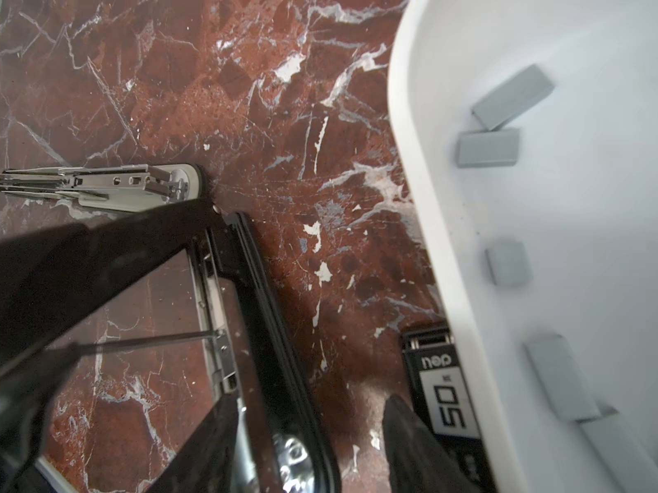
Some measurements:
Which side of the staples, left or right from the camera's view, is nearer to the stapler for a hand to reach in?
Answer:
Left.
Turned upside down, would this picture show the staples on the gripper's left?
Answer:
Yes.
